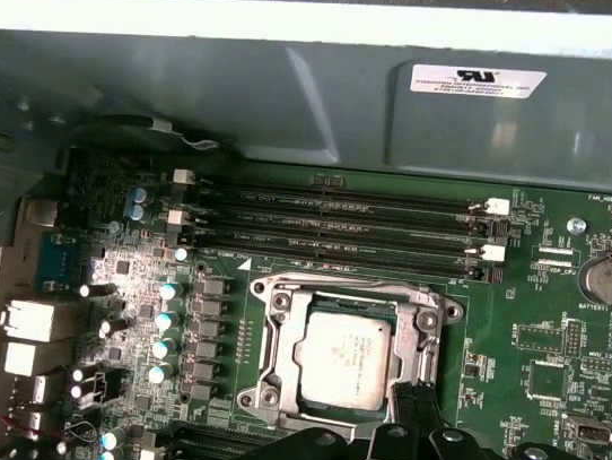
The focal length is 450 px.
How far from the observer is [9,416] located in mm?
222

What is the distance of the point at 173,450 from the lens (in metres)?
0.214

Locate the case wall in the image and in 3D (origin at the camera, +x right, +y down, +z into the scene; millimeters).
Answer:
(300, 97), at (-2, -41, 139)

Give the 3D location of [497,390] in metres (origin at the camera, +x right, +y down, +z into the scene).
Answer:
(0.088, 0.074, 0.202)

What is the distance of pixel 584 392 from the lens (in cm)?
19.6

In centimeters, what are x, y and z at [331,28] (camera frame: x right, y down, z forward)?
(0.4, -3.3, 7.3)

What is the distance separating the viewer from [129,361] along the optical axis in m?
0.231

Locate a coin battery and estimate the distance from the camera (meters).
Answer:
[606,279], 0.192 meters

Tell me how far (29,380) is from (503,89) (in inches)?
9.54

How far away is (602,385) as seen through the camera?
0.195 metres

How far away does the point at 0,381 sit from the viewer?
0.705 ft

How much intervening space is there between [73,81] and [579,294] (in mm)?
222

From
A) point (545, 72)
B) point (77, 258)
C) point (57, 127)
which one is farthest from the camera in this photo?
point (77, 258)

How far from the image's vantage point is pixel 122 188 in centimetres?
23.9

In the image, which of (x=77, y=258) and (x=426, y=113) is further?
(x=77, y=258)

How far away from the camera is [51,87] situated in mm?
157

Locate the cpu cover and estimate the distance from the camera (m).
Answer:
(286, 345), 0.213 m

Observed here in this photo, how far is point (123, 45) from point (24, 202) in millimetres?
136

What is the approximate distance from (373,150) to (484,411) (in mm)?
130

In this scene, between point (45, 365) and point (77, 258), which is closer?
point (45, 365)
